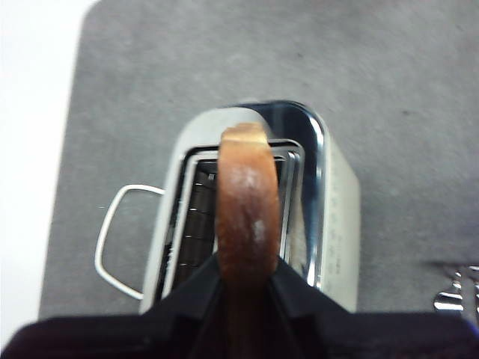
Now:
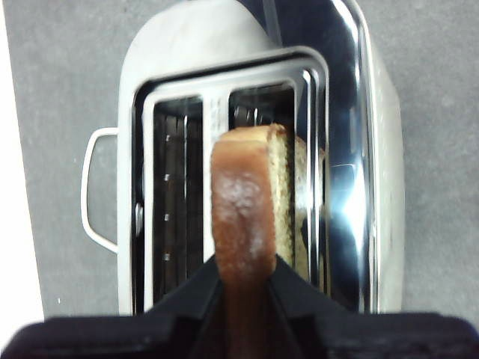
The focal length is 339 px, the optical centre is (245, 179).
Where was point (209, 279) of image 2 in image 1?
on the gripper
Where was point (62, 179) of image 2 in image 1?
[86, 221]
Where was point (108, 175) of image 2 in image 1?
[128, 222]
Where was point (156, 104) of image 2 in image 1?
[197, 161]
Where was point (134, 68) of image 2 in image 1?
[187, 139]
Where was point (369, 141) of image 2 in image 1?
[323, 194]
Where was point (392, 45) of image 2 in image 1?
[358, 150]
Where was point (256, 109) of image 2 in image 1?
hidden
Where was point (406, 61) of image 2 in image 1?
[367, 162]
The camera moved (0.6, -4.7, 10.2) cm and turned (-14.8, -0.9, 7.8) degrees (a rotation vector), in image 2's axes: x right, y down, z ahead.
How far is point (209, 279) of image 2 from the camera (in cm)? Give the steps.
Same point in image 1: it moves with the camera, so can't triangulate
Depth by eye ≈ 9.6 cm
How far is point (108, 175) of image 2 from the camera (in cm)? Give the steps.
Same point in image 1: (128, 222)
Lens distortion: small
Corrected for the turn = (128, 222) rotated by (14.8, 0.9, -7.8) degrees = (135, 149)
Shift in x = 135 - 108 = 27 px
Pixels from centre = 135 - 245 = -110 px
Depth = (focal length * move right - pixels from centre * move ahead) / shift = (339 * 0.6 - (-110) * 10.2) / 27 = (203.4 - (-1122)) / 27 = 1325.4 / 27 = 49.1 cm
